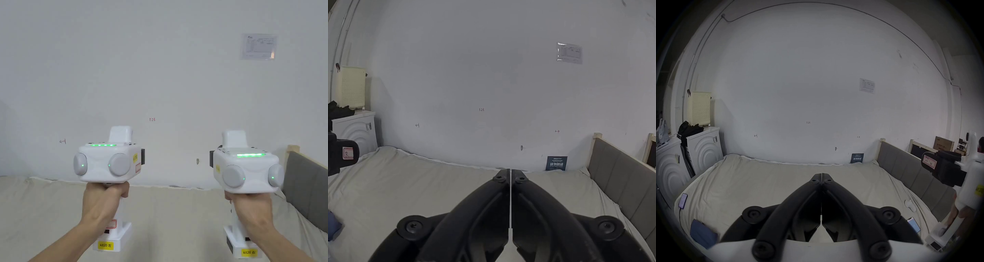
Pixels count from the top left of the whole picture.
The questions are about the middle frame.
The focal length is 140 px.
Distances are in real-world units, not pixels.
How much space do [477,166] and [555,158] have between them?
0.67 m

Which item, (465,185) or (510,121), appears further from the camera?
(510,121)

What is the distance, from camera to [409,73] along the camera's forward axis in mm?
1120

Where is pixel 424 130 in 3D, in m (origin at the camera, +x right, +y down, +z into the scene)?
(-0.634, 0.007, 1.218)

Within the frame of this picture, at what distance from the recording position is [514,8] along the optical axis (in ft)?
2.69

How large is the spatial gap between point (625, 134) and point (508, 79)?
1220mm

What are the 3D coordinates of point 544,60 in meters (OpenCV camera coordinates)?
(0.392, -0.533, 0.905)

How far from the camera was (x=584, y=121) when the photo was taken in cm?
95.7

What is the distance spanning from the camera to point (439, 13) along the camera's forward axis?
918 millimetres

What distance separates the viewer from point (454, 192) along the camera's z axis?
77.8 cm

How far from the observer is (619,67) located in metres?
0.78

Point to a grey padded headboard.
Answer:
(644,198)

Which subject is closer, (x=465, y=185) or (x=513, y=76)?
(x=465, y=185)

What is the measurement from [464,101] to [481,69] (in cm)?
28.5

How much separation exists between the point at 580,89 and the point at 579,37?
0.45 meters

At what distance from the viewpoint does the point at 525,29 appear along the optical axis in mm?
863

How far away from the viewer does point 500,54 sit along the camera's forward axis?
948 mm

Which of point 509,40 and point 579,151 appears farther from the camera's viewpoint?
point 579,151
